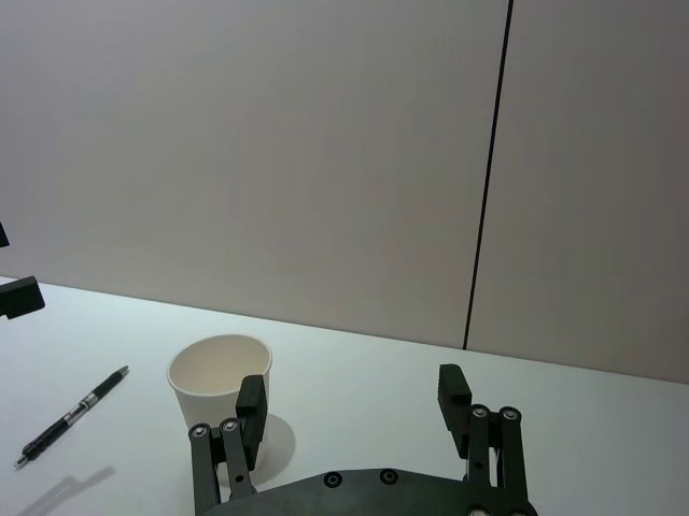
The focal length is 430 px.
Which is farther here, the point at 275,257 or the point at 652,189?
the point at 275,257

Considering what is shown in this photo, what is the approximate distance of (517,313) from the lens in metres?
0.528

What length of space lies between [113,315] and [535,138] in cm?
62.2

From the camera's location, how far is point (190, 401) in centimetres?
34.0

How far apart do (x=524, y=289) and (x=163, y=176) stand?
501mm

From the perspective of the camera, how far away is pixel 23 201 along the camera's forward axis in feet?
2.173

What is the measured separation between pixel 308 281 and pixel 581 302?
34.6 cm

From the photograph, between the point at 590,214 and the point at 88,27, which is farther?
the point at 88,27

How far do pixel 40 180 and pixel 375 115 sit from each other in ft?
1.709

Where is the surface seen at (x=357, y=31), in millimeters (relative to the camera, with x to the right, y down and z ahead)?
(17, -242, 449)

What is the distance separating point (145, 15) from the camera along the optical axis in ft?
1.635

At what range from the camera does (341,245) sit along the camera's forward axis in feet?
1.832

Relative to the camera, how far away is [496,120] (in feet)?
1.471

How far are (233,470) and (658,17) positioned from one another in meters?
0.488

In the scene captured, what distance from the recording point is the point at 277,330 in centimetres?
61.4

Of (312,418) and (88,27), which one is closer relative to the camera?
(312,418)

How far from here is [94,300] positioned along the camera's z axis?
678mm

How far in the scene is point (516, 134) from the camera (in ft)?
1.465

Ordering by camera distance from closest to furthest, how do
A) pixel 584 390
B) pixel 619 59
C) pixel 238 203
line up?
pixel 619 59 < pixel 584 390 < pixel 238 203

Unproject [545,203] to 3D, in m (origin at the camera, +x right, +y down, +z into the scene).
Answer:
(0.225, -0.061, 0.466)

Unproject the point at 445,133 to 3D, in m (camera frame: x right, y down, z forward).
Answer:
(0.114, -0.138, 0.466)

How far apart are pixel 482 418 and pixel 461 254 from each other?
0.396m

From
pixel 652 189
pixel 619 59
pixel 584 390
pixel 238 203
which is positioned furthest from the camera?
pixel 238 203
